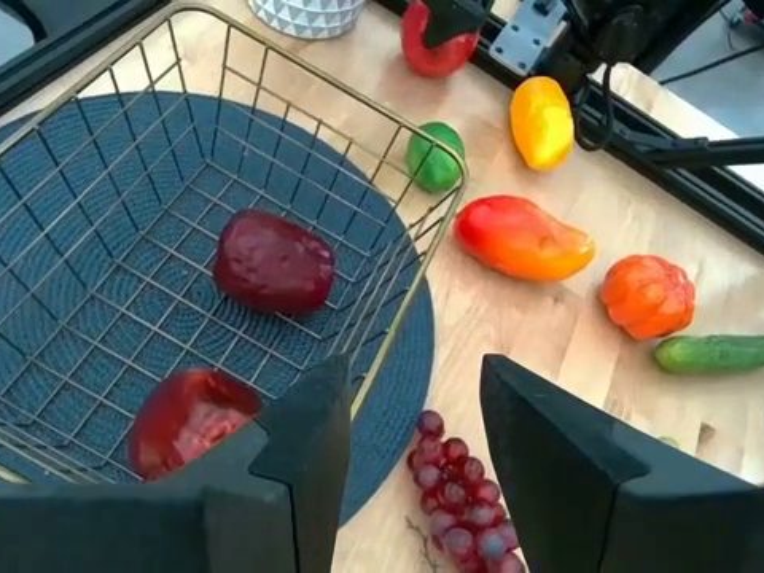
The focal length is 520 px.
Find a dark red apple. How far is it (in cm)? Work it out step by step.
Pixel: (201, 405)
Edge pixels: (129, 454), (236, 380)
Apparent size = √((236 − 129)² + (454 − 380)²) = 130 px
Physical size ≈ 6.6 cm
Distance = focal length × physical size / apparent size = 520 × 6.6 / 130 = 26.4 cm
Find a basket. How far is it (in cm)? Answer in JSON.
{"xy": [64, 292], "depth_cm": 35.0}
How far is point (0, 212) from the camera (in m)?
0.360
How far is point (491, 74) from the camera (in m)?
0.579
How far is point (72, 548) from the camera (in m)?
0.036
